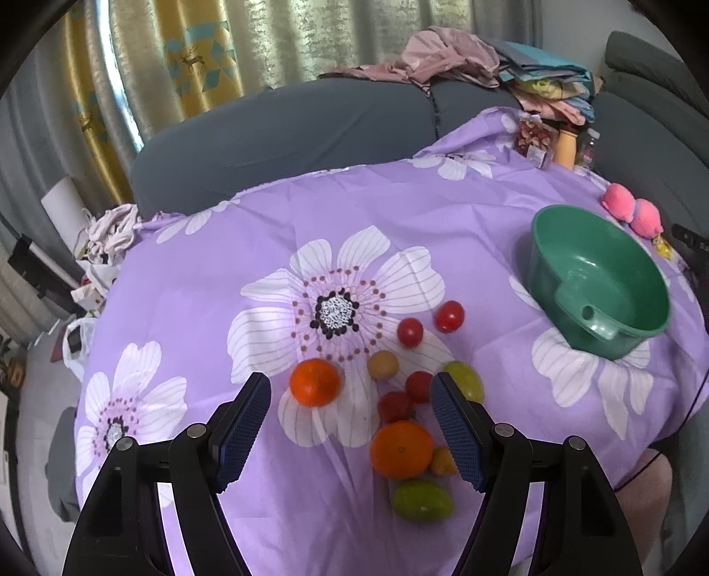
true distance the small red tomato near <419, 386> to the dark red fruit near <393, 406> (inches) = 1.0
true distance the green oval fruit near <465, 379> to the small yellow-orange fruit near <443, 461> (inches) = 2.6
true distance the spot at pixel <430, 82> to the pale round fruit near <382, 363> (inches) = 26.0
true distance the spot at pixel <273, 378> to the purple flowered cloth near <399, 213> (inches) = 11.4
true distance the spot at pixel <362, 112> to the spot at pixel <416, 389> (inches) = 22.3
